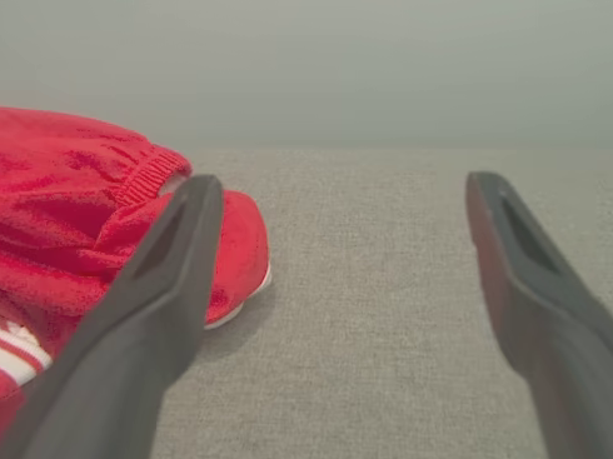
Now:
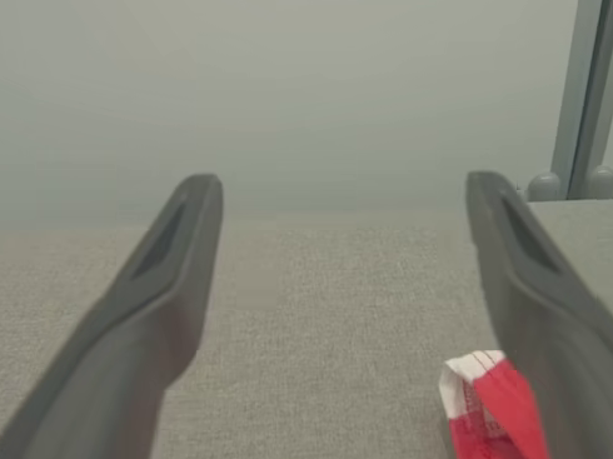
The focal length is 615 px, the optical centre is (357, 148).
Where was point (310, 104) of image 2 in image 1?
[447, 46]
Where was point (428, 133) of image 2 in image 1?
[565, 80]
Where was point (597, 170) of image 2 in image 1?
out of view
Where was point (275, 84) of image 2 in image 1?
[413, 25]
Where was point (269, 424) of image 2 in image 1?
[445, 324]
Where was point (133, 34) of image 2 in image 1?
out of view
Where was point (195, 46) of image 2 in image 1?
out of view
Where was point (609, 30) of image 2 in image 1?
out of view
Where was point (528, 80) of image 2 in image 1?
out of view
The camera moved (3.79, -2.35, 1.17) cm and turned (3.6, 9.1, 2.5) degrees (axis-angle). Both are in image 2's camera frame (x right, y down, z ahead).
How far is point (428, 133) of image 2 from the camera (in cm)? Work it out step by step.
In image 1: (565, 80)
Lens distortion: small
Without the rotation = (565, 80) rotated by (-3.6, -9.1, -2.5) degrees = (458, 114)
Disparity in x = 458 - 428 = 30 px
Pixels from centre = 458 - 357 = 101 px
Depth = (focal length * move right - pixels from centre * move ahead) / disparity = (615 * 3.79 - 101 * 1.17) / 30 = (2330.85 - 118.17) / 30 = 2212.68 / 30 = 73.8 cm
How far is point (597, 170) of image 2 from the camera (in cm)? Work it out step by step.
In image 1: out of view, so can't triangulate
Depth ≈ 78.8 cm
